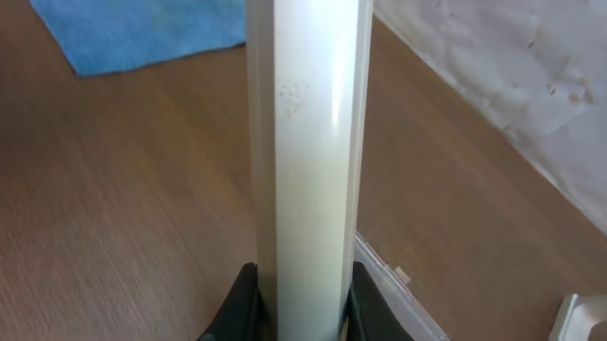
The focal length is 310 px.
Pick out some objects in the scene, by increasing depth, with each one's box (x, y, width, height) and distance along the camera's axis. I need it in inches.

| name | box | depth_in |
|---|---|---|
| white plastic handle | [247, 0, 126, 341] | 2.2 |
| clear plastic container | [355, 233, 94, 108] | 10.5 |
| blue cloth | [30, 0, 216, 76] | 12.3 |

